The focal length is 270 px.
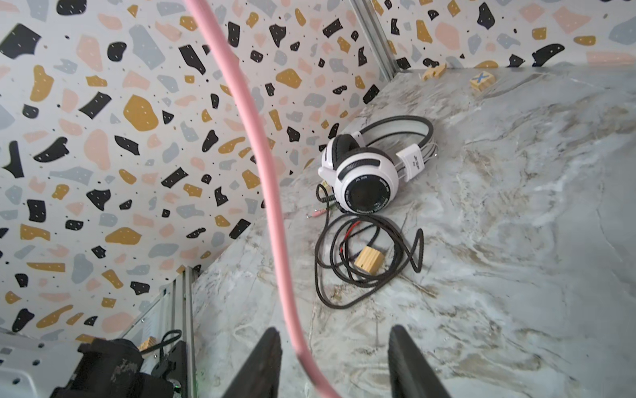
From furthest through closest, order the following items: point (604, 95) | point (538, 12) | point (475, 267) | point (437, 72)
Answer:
point (437, 72), point (538, 12), point (604, 95), point (475, 267)

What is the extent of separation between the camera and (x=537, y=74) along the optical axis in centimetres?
40.2

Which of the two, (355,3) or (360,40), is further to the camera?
(360,40)

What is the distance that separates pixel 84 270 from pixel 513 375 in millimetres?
773

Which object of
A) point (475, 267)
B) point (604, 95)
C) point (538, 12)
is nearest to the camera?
point (475, 267)

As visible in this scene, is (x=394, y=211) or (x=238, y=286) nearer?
(x=394, y=211)

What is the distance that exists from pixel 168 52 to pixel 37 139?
0.273 meters

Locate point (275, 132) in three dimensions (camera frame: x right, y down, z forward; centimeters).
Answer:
(-10.5, -15.9, 68.5)

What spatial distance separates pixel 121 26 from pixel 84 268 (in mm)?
472

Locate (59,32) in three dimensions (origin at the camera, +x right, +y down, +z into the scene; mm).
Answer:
(-448, -273, 487)

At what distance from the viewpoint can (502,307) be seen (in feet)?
0.836

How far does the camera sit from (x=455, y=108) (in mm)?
469

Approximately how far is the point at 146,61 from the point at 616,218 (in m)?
0.743

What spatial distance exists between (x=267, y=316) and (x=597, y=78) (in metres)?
0.566

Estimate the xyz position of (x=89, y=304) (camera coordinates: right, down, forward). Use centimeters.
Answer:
(-50.6, 21.7, 64.5)

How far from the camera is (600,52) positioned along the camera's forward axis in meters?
0.357

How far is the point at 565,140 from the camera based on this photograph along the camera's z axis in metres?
0.312

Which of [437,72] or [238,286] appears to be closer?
[238,286]

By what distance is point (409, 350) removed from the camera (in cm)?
8.0

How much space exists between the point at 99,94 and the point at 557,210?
2.450ft

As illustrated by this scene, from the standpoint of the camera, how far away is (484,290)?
0.894ft

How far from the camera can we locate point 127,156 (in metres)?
0.584

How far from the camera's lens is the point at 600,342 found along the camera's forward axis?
202 mm
